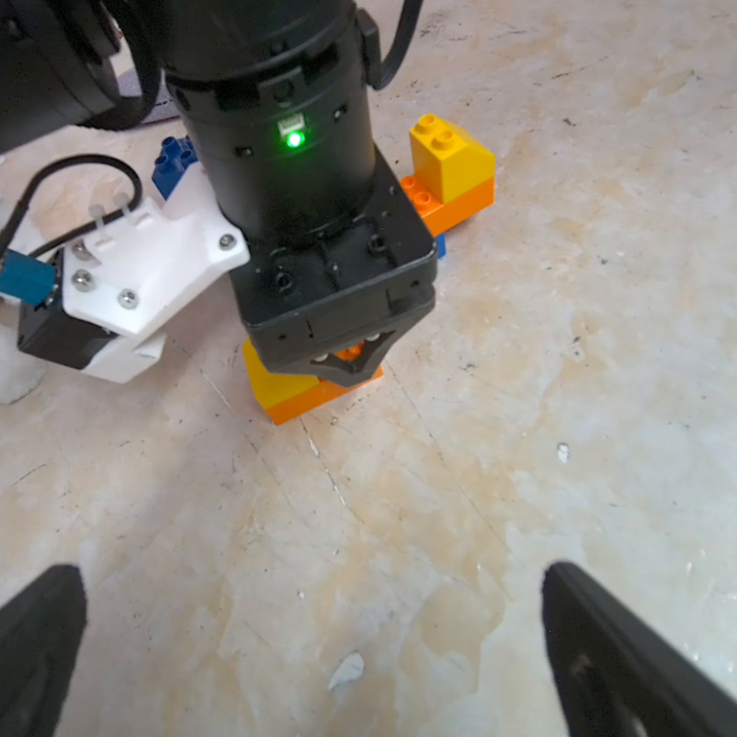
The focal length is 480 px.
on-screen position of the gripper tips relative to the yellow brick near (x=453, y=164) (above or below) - Below.
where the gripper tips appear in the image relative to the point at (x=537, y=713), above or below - Above.
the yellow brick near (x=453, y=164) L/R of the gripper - Right.
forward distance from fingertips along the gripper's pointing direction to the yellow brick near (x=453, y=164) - 186 millimeters.
